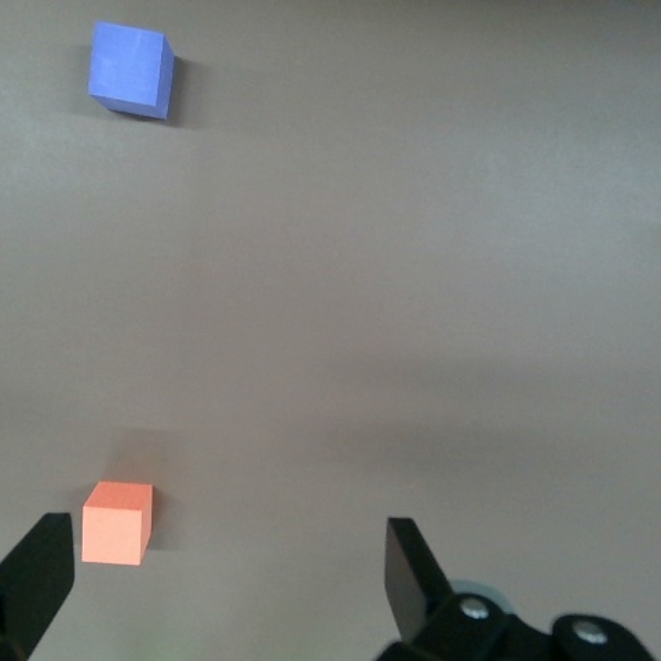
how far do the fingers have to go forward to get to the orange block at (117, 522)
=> About 36.4 centimeters, forward only.
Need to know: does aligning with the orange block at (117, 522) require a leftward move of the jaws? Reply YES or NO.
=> YES
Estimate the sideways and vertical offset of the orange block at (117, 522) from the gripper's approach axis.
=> Shift 14.1 centimeters to the left and 17.8 centimeters down.
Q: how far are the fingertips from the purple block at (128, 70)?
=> That's about 42.6 centimeters.
